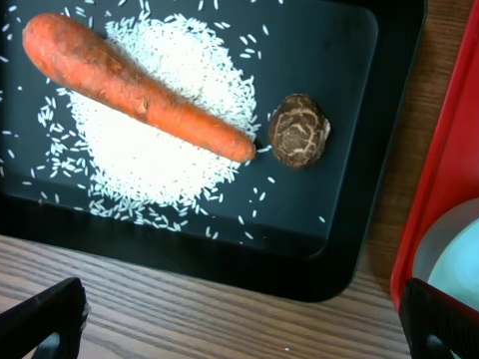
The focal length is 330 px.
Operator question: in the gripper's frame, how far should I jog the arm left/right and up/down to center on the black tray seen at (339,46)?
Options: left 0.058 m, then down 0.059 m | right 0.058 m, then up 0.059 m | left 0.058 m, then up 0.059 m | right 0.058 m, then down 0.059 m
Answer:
right 0.058 m, then up 0.059 m
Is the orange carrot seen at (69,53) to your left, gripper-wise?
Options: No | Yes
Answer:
Yes
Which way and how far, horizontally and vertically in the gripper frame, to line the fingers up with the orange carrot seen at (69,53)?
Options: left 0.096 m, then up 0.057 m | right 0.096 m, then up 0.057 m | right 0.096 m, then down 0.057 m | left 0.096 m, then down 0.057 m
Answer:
left 0.096 m, then up 0.057 m
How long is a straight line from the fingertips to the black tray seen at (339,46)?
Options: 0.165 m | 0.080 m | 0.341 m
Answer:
0.165 m
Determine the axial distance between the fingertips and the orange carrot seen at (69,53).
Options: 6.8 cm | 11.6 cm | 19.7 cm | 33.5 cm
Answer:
11.6 cm
